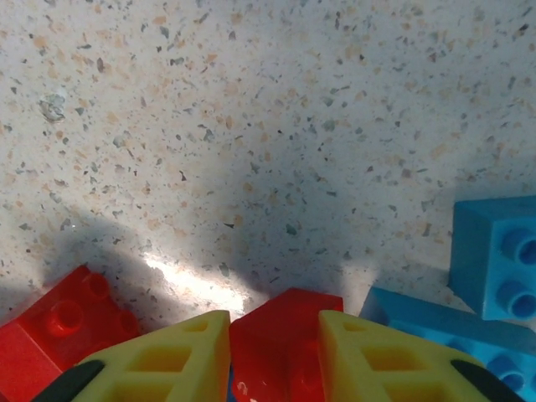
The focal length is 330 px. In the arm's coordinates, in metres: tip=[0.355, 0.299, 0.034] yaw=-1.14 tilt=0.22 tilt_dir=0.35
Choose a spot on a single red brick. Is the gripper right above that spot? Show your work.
Single red brick: pixel (283, 356)
Going straight down, the gripper lands at: (274, 326)
Offset right in the image ≈ 0.002 m
Offset up in the image ≈ -0.004 m
Image right, in the arm's axes = (cos(yaw), sin(yaw)) = (cos(-1.14), sin(-1.14)) = (0.418, -0.909)
Image up, in the arm's axes = (-sin(yaw), cos(yaw)) = (0.909, 0.418)
Move = offset right × image right + offset up × image up = 0.002 × (0.418, -0.909) + (-0.004) × (0.909, 0.418) = (-0.003, -0.003) m
Goal = tip + move = (0.355, 0.299) + (-0.003, -0.003) = (0.352, 0.296) m
Length of the move = √((-0.003)² + (-0.003)²) = 0.004 m
Lined up (within 0.02 m)? 0.004 < 0.02, so yes
